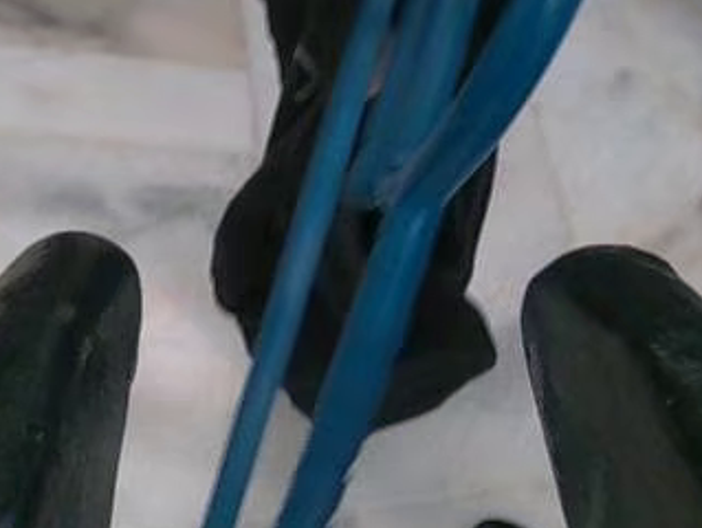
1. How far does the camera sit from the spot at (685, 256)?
96.6 cm
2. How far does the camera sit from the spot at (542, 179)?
97.2 cm
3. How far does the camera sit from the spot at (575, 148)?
99.9 cm
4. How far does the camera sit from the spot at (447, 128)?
12.3 cm
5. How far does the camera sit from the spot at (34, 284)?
8.4 cm
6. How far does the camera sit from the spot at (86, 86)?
93.6 cm
